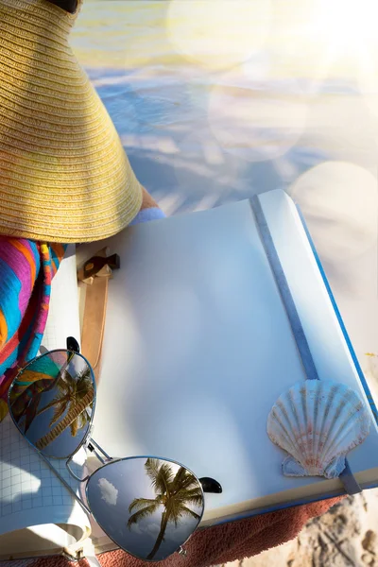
Judging by eye, the blue elastic band is 20 inches from the camera.
Seen from the camera, the aviator sunglasses lie at a depth of 18 inches.
The depth of the blank white page located at (197,352) is 20 inches.
From the lens, the sunglasses metal frame is about 19 inches away.
In this image, the depth of the sunglasses lens located at (146,505) is roughly 18 inches.
The depth of the spot at (55,138) is 19 inches.
Comparing the scallop seashell with the spot at (78,283), the nearer to the camera is the scallop seashell.
